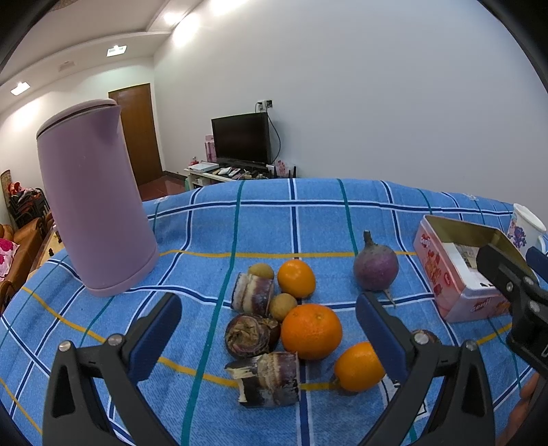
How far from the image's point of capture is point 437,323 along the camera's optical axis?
14.6 cm

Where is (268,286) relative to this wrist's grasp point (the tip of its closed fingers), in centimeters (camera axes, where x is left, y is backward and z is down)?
(0.0, -4.8, 1.0)

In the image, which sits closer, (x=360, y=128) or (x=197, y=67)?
(x=360, y=128)

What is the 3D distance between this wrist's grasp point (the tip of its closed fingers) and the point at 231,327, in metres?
0.053

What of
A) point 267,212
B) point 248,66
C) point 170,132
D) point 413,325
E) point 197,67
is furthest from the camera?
point 170,132

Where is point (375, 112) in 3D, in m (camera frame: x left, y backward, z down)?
(-0.658, -1.009, -0.754)

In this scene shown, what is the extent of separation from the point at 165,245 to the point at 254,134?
156.6cm

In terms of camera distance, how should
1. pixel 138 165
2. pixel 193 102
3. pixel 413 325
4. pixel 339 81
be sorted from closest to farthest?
1. pixel 413 325
2. pixel 339 81
3. pixel 193 102
4. pixel 138 165

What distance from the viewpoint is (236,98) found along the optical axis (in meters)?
1.744

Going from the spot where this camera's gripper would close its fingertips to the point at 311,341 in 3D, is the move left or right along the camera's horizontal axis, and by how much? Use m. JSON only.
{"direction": "right", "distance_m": 0.030}

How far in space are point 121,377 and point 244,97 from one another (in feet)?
6.973

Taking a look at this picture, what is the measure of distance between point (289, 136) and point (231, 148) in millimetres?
636

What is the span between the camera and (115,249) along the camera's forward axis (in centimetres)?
19.9

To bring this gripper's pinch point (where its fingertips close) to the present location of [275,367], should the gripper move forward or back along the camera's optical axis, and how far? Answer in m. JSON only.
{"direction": "back", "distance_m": 0.021}

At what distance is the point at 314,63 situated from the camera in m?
1.089

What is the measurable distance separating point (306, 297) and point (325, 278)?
0.040 metres

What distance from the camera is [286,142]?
5.244 feet

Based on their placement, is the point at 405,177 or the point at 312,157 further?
the point at 312,157

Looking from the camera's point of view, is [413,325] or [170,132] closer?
[413,325]

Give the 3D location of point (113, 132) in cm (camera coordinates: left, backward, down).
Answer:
(17.2, -16.5, -11.3)

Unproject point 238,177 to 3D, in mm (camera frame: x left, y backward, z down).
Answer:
(245, -1681, -470)

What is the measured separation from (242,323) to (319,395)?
8.3 centimetres

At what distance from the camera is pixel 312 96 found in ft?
4.089

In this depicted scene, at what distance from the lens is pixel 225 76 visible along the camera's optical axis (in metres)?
1.698

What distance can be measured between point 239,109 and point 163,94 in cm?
230.8

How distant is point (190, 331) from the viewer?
0.540ft

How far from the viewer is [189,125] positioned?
2546mm
